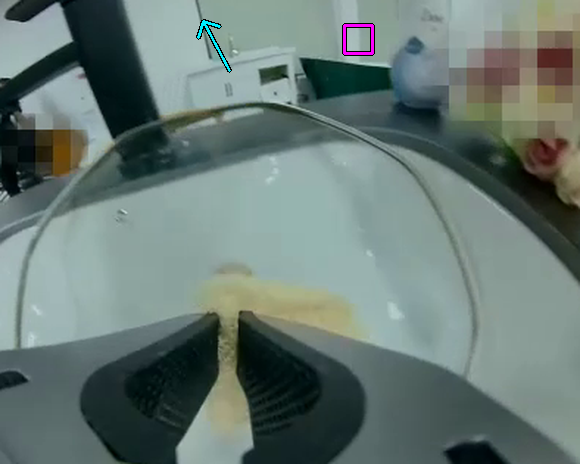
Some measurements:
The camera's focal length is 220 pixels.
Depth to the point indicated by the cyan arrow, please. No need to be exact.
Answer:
About 5 feet.
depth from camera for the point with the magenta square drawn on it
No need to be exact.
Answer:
Looks like 7 feet.
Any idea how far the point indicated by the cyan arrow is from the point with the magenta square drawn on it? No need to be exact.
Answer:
~6 feet
